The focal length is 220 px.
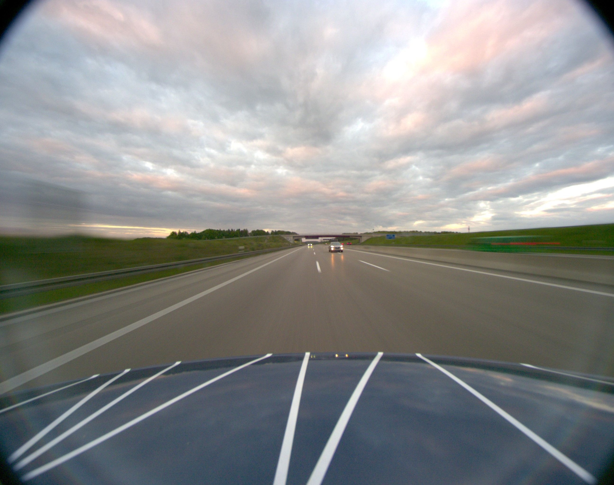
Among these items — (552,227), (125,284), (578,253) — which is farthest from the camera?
(552,227)

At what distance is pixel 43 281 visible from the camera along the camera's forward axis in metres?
7.57

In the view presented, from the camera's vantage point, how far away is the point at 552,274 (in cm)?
790

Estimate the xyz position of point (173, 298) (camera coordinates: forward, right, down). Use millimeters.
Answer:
(7071, -4426, 1742)

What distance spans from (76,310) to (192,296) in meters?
2.80

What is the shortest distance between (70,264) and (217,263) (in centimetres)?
852

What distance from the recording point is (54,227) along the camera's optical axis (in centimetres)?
697

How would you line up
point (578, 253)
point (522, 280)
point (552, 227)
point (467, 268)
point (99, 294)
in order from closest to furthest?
point (99, 294) → point (522, 280) → point (467, 268) → point (578, 253) → point (552, 227)

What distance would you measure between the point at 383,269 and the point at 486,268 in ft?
16.1

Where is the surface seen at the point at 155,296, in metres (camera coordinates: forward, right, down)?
(7.30, -5.17, 1.76)

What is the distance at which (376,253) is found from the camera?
96.4 ft

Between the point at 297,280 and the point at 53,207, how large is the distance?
8619 mm

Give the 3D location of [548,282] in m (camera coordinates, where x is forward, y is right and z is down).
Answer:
(7.83, 8.71, 1.35)

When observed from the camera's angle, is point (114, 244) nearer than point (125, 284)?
No

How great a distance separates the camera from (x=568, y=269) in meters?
7.47

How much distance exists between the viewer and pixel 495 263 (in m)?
10.5

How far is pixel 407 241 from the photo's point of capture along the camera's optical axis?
73.7m

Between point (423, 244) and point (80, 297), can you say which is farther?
point (423, 244)

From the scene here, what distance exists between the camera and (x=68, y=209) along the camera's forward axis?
731cm

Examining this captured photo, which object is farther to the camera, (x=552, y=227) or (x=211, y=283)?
(x=552, y=227)

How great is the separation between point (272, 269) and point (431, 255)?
1175 centimetres

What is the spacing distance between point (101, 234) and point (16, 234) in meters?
3.17

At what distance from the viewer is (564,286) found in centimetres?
718
